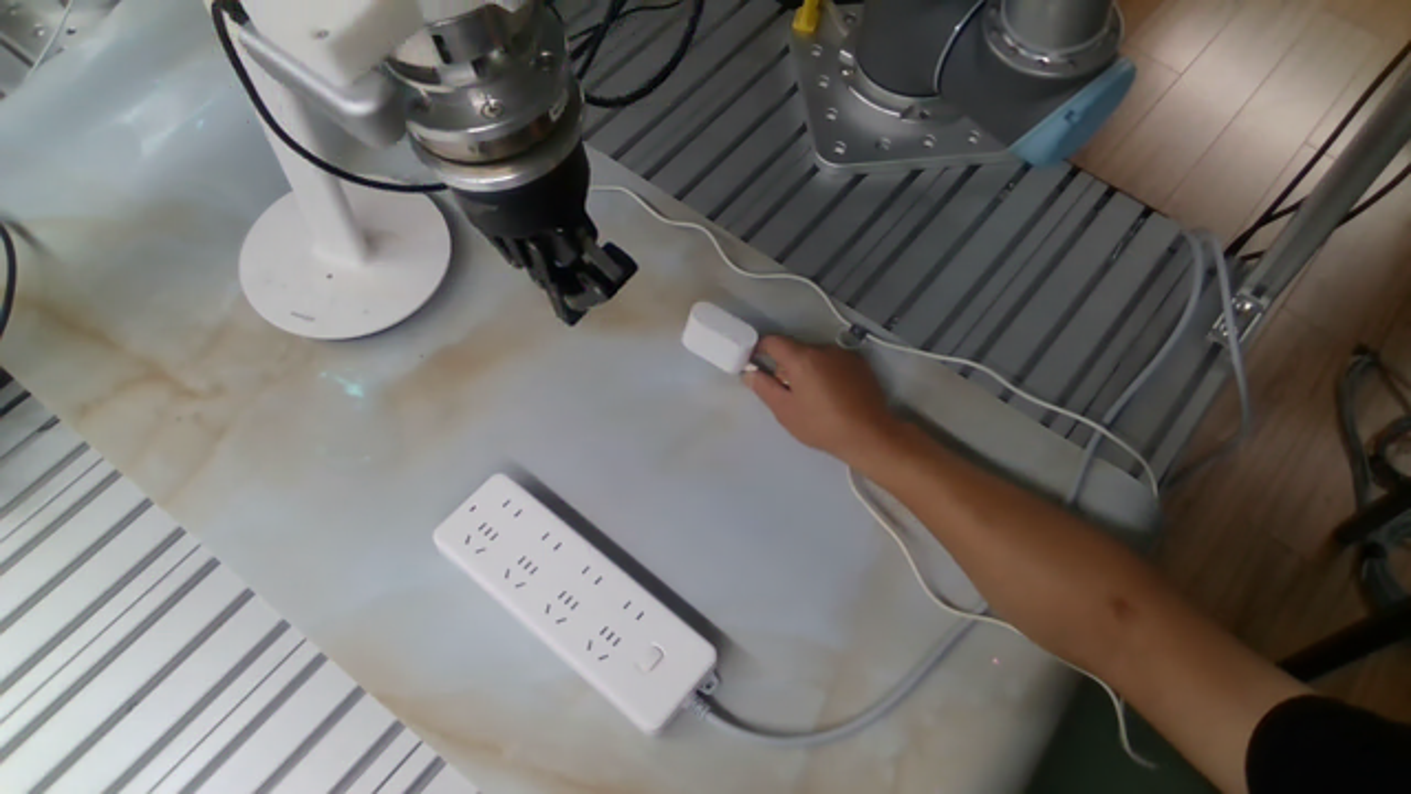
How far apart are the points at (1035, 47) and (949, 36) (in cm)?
10.3
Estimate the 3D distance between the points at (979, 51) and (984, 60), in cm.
1.2
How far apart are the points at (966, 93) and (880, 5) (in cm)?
11.6
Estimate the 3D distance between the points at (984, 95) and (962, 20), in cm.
6.9
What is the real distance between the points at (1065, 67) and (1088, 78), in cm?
2.6
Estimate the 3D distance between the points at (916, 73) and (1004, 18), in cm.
13.6
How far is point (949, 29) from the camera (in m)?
0.901
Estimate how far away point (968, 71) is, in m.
0.898
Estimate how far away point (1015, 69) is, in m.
0.840
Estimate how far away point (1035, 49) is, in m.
0.821
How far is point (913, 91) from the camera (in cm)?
98.7
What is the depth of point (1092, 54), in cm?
82.3
